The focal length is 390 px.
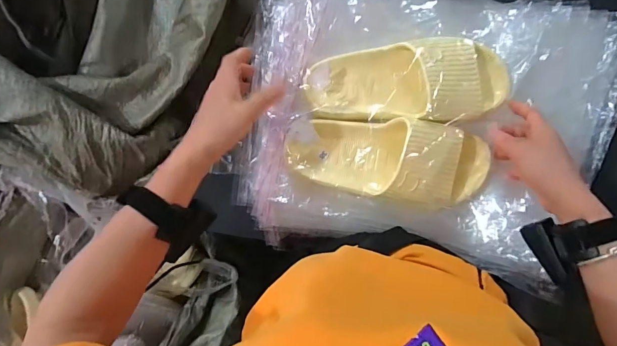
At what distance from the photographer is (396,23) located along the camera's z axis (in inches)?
17.94

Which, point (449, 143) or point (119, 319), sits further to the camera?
point (449, 143)

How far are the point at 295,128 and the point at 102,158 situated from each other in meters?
0.251

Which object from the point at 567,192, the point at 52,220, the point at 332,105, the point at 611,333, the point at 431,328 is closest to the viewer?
the point at 431,328

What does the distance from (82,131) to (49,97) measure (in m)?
0.050

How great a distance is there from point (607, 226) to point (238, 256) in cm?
56.1

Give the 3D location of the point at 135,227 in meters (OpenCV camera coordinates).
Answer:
(-0.156, 0.049, 0.351)

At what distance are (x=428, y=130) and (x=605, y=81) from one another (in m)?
0.215

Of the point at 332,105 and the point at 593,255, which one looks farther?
the point at 332,105

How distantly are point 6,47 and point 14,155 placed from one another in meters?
0.235

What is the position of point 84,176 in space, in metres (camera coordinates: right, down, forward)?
(-0.290, 0.005, 0.506)

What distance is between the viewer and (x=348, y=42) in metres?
0.486

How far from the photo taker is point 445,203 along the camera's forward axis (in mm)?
470

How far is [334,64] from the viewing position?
49.3cm

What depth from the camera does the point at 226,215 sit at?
552 mm

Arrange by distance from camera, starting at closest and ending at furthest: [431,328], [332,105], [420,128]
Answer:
1. [431,328]
2. [420,128]
3. [332,105]

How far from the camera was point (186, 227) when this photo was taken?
413 millimetres

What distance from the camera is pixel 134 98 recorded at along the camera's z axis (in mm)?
514

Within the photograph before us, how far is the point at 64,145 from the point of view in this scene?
472 millimetres

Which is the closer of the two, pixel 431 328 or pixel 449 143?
pixel 431 328

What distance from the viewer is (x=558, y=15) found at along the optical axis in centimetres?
45.5

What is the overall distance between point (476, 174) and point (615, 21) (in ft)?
0.755

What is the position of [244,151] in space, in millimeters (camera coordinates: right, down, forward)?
(-85, -29, 522)
